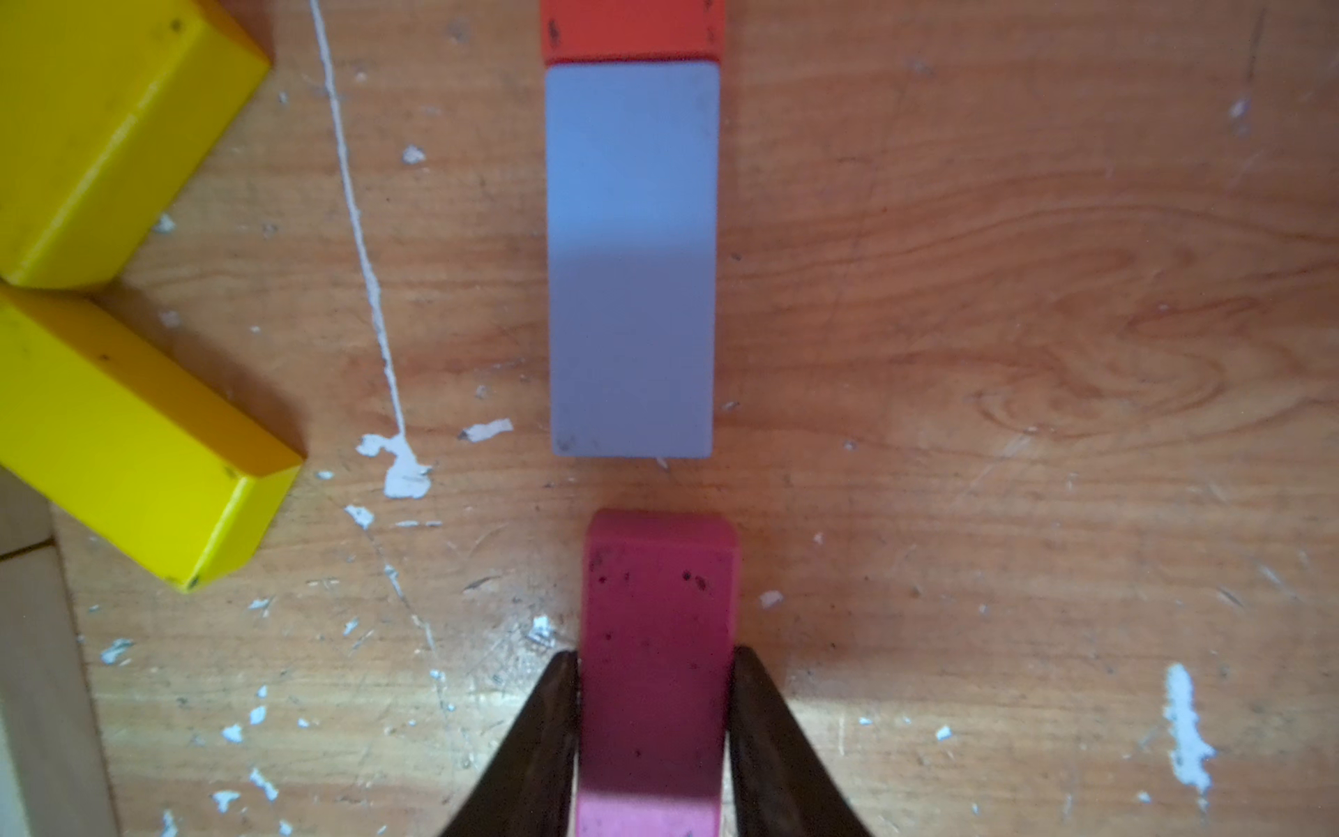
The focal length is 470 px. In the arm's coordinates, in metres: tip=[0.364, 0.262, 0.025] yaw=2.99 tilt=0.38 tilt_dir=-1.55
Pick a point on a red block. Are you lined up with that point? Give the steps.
Red block: at (662, 562)
Going straight down, the gripper lands at: (658, 675)
Offset right in the image: about 0.001 m
Offset up in the image: about 0.025 m
Image right, in the arm's axes = (cos(yaw), sin(yaw)) = (cos(2.99), sin(2.99)) = (-0.989, 0.151)
Image up, in the arm's axes = (-sin(yaw), cos(yaw)) = (-0.151, -0.989)
Move = offset right * image right + offset up * image up = 0.001 * (-0.989, 0.151) + 0.025 * (-0.151, -0.989) = (-0.005, -0.025) m
Target = tip + move = (0.364, 0.262) + (-0.005, -0.025) = (0.359, 0.237) m
Distance to move = sqrt((-0.005)^2 + (-0.025)^2) = 0.025 m
Lined up (within 0.02 m)? 0.025 >= 0.02, so no
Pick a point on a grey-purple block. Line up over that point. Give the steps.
Grey-purple block: at (630, 117)
Going straight down, the gripper lands at: (658, 675)
Offset right in the image: about -0.006 m
Offset up in the image: about 0.097 m
Image right, in the arm's axes = (cos(yaw), sin(yaw)) = (cos(2.99), sin(2.99)) = (-0.989, 0.151)
Image up, in the arm's axes = (-sin(yaw), cos(yaw)) = (-0.151, -0.989)
Move = offset right * image right + offset up * image up = -0.006 * (-0.989, 0.151) + 0.097 * (-0.151, -0.989) = (-0.009, -0.097) m
Target = tip + move = (0.364, 0.262) + (-0.009, -0.097) = (0.355, 0.165) m
Distance to move = sqrt((-0.009)^2 + (-0.097)^2) = 0.097 m
Lined up to begin with (within 0.02 m)? 0.097 >= 0.02, so no
